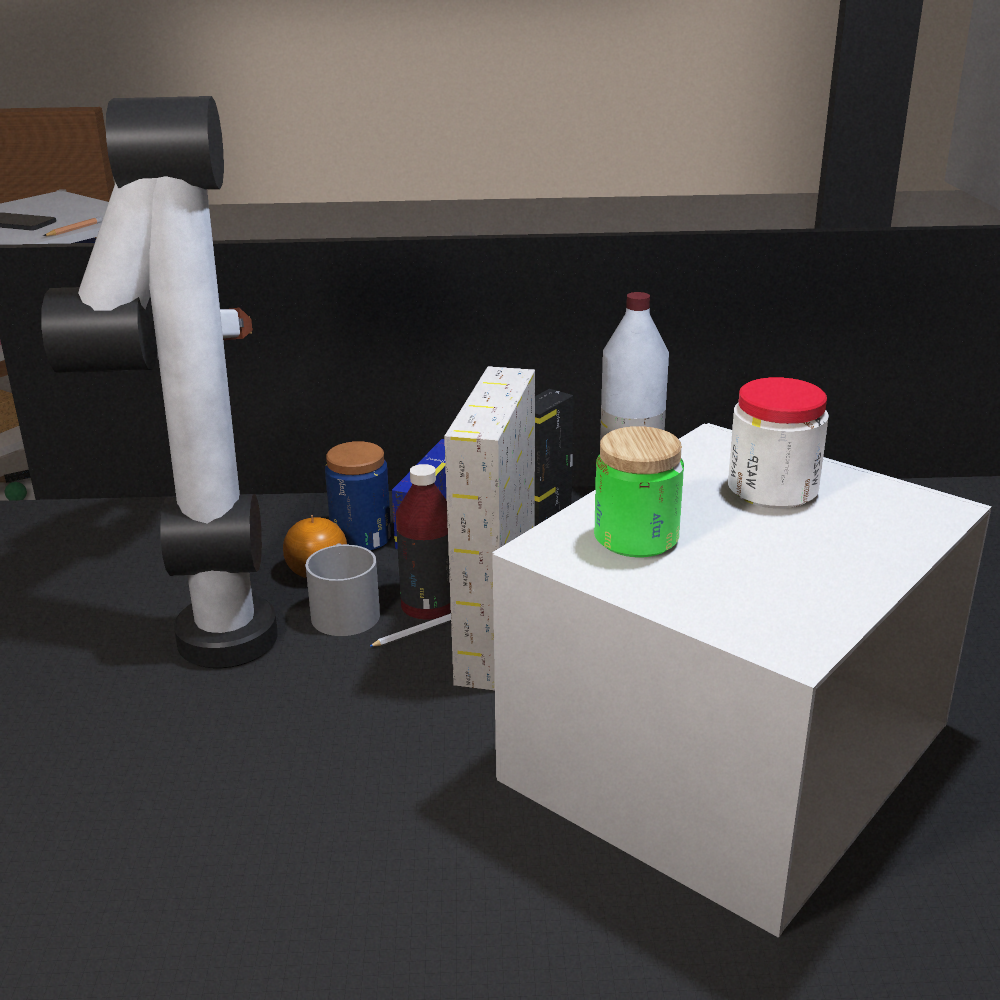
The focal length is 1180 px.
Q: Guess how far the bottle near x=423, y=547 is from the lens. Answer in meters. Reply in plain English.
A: The bottle near x=423, y=547 sits about 1.4 metres away.
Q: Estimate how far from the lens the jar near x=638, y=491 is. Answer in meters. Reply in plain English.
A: Approximately 1.0 metres.
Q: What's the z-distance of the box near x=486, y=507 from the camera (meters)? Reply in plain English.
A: It's roughly 1.2 metres from the lens.
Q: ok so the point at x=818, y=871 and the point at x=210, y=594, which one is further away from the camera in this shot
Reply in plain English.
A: The point at x=210, y=594 is the more distant one.
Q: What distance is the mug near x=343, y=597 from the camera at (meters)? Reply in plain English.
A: Around 1.4 metres.
